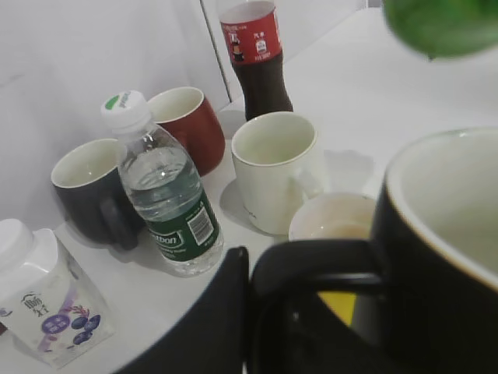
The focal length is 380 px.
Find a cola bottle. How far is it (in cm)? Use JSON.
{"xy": [253, 54], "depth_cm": 40.7}
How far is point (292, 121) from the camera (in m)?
0.372
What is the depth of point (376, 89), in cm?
52.2
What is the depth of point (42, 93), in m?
0.403
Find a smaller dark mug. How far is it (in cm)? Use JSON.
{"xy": [90, 183], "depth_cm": 35.4}
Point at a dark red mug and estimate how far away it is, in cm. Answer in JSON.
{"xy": [191, 125], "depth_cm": 42.9}
